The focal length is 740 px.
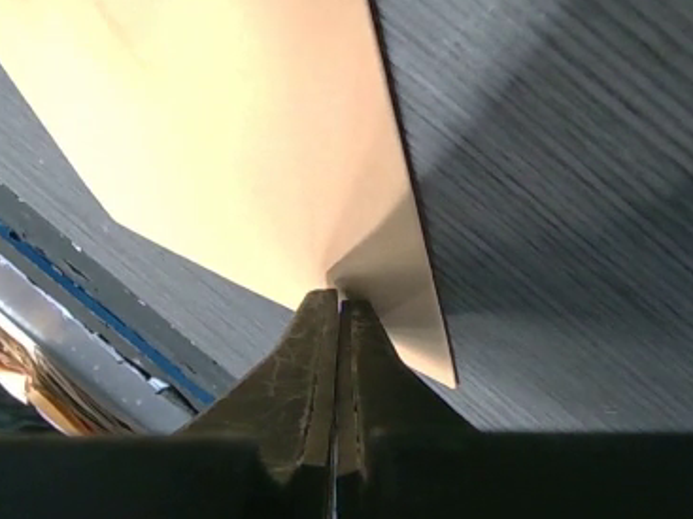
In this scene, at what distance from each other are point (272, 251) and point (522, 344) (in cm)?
5.7

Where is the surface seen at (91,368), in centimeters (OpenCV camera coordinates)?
(-16.0, 6.8, 46.7)

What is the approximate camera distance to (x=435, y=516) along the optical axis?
0.107 feet

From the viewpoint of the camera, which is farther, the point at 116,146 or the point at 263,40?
the point at 116,146

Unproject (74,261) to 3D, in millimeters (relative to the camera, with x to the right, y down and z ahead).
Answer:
(-107, 1, 291)

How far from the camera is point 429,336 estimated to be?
13.9 centimetres

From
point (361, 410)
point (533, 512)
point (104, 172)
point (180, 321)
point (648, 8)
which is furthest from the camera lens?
point (180, 321)

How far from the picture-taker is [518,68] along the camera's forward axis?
0.078 m

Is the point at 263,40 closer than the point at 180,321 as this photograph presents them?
Yes

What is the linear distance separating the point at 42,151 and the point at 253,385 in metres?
0.140

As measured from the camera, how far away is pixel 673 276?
0.088 meters

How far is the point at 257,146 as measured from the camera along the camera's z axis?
0.124 metres

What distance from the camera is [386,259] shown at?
0.127m

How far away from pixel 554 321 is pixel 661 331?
0.017m

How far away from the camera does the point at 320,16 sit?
0.089 metres

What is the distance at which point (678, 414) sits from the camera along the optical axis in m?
0.111

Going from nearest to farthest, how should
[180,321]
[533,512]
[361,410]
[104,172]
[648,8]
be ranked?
[533,512]
[648,8]
[361,410]
[104,172]
[180,321]

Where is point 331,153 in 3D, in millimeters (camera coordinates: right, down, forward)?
(-2, -16, 112)

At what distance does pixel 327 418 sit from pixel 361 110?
40 millimetres

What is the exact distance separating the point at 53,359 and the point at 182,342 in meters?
0.320

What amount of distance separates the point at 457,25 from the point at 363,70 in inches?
0.67

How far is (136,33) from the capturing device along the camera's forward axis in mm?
120
